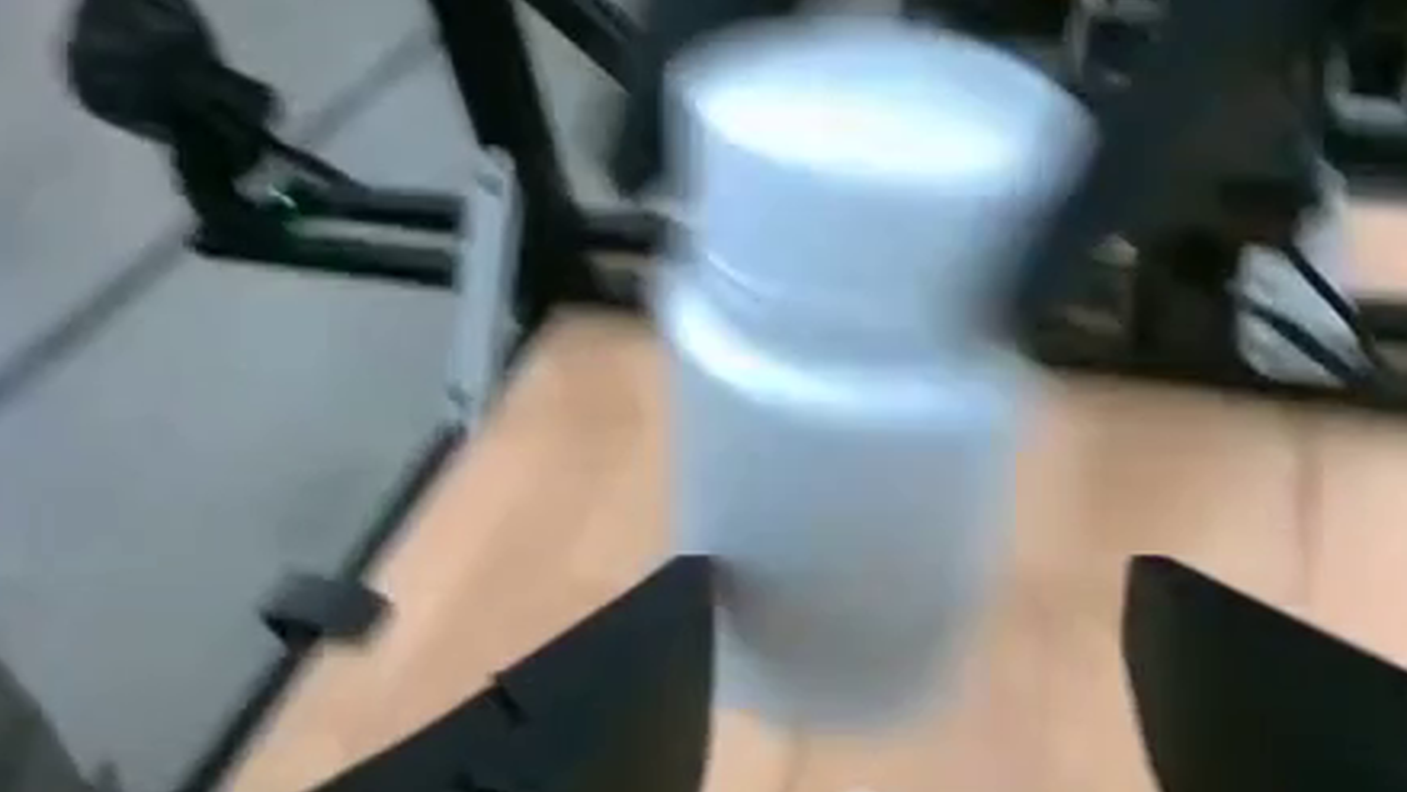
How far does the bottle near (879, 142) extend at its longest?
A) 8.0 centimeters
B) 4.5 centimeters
A
